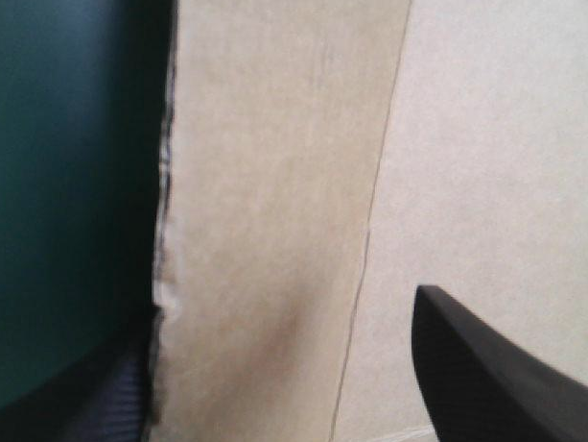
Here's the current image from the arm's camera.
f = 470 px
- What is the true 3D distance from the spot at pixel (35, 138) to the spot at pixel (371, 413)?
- 16.1 cm.
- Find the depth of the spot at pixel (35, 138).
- 11.1 cm.
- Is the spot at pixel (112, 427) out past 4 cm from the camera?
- Yep.
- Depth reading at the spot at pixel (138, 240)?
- 13.0 cm.
